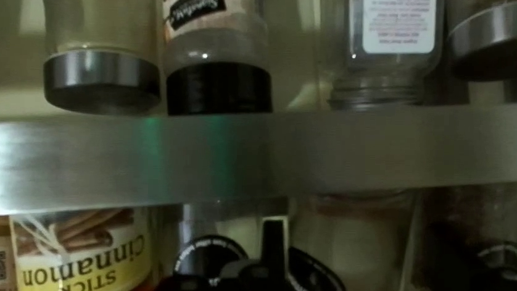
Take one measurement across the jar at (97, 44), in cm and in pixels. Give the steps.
Actual size ≈ 4.0 cm
Endpoints: (47, 47), (155, 42)
Apparent size = sqrt((155 - 47)^2 + (47 - 42)^2) = 108 px
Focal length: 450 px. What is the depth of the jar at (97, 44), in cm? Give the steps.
Depth = focal length * actual size / apparent size = 450 * 4.0 / 108 = 16.7 cm
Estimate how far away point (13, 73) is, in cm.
20.3
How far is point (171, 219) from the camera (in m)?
0.163
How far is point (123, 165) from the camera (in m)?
0.124
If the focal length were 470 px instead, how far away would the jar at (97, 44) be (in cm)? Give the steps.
Depth = focal length * actual size / apparent size = 470 * 4.0 / 108 = 17.4 cm
